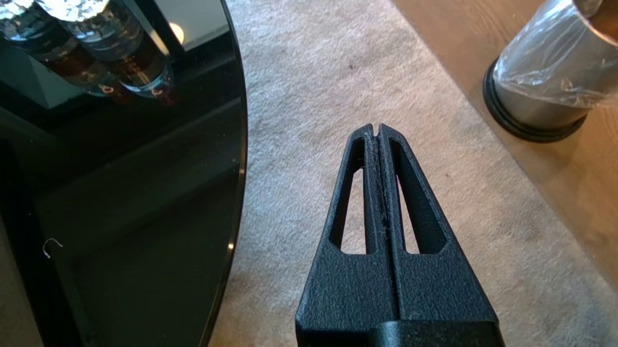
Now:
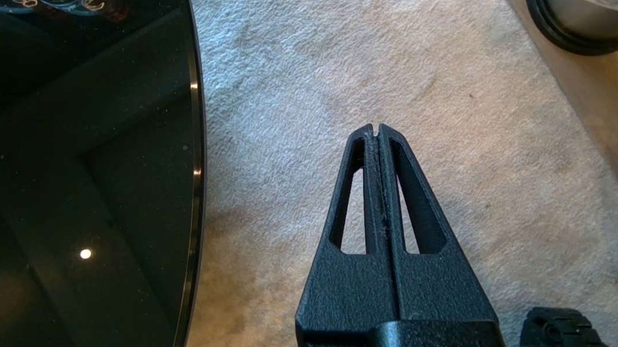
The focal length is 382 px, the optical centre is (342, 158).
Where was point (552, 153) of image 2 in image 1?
[522, 223]
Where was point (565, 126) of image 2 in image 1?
[530, 200]
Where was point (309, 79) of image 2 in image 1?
[310, 162]
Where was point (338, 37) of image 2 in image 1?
[335, 129]
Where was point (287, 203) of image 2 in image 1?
[288, 270]
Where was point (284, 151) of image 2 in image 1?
[287, 222]
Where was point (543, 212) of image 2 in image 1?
[521, 277]
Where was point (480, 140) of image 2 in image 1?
[458, 213]
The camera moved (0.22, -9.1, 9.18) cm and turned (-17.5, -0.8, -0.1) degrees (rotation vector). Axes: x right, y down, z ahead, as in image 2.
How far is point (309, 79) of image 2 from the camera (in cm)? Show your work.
Match in image 1: (310, 162)
Lens distortion: small
Corrected for the turn = (310, 162) rotated by (17.5, 0.8, 0.1) degrees = (314, 42)
Disparity in y = 42 - 79 = -37 px
Pixels from centre = 42 - 158 = -116 px
Depth = (focal length * move down - pixels from centre * move ahead) / disparity = (382 * (-9.1) - (-116) * 9.18) / (-37) = (-3476.2 - (-1064.88)) / (-37) = -2411.32 / (-37) = 65.2 cm
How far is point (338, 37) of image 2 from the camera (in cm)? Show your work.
Match in image 1: (335, 129)
Lens distortion: small
Corrected for the turn = (335, 129) rotated by (17.5, 0.8, 0.1) degrees = (340, 5)
Disparity in y = 5 - 37 = -32 px
Pixels from centre = 5 - 158 = -153 px
Depth = (focal length * move down - pixels from centre * move ahead) / disparity = (382 * (-9.1) - (-153) * 9.18) / (-32) = (-3476.2 - (-1404.54)) / (-32) = -2071.66 / (-32) = 64.7 cm
